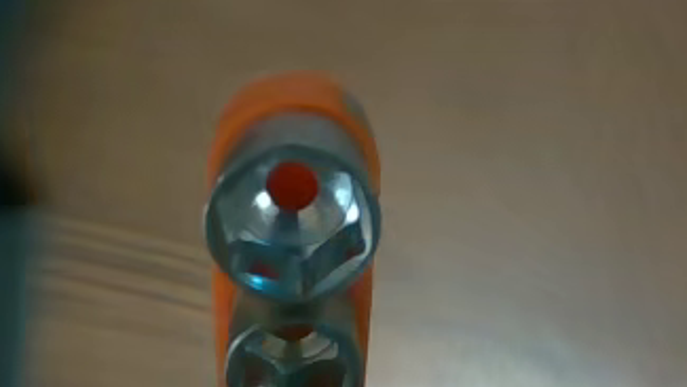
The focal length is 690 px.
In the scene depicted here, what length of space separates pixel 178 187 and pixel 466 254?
0.432 ft

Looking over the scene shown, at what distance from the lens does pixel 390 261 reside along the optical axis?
31.1cm

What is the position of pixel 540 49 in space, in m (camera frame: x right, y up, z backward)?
(0.085, 0.063, -0.304)

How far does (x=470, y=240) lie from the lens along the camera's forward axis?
0.313 meters

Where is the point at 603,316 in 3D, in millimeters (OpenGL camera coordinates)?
(117, -55, -322)

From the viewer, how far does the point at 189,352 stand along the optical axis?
0.310 m

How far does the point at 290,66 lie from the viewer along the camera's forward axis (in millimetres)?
297

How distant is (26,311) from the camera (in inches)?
11.86

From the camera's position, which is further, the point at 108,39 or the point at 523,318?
the point at 523,318

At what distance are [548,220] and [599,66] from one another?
0.071 meters

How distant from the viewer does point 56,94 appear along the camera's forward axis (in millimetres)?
291

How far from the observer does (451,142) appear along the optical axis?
0.307 meters

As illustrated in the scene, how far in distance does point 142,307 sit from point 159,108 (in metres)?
0.090

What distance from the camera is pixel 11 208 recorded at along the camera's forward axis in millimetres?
295

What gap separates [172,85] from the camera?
0.294m

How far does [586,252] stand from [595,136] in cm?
5.2

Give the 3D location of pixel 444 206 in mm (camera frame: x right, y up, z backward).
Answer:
(44, -6, -310)

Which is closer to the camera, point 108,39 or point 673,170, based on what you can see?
point 108,39

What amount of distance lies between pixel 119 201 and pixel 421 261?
5.41 inches

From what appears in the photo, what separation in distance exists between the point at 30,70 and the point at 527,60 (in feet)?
0.713
